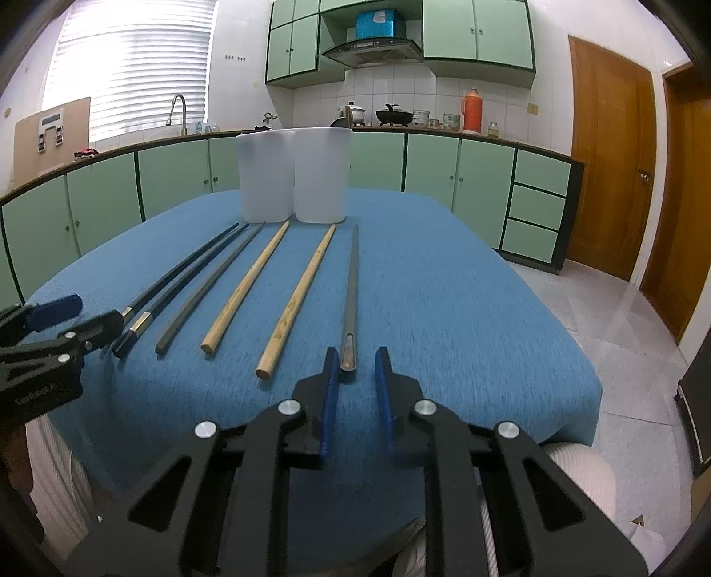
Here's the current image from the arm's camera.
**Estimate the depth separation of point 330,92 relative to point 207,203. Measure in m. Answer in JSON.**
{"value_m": 1.65}

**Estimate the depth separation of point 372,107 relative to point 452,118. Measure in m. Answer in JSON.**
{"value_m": 0.58}

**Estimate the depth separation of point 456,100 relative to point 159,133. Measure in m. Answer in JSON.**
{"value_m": 0.38}

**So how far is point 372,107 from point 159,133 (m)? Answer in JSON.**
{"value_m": 1.78}

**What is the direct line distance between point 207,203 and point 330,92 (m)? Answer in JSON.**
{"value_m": 2.41}

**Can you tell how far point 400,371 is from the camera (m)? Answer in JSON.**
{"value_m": 0.12}

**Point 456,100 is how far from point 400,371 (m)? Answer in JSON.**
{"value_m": 2.34}

